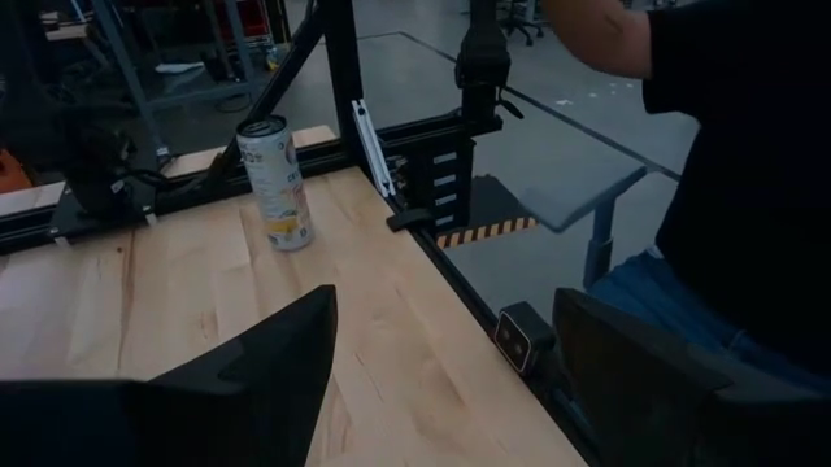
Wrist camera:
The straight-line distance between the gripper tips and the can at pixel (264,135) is 39 centimeters.
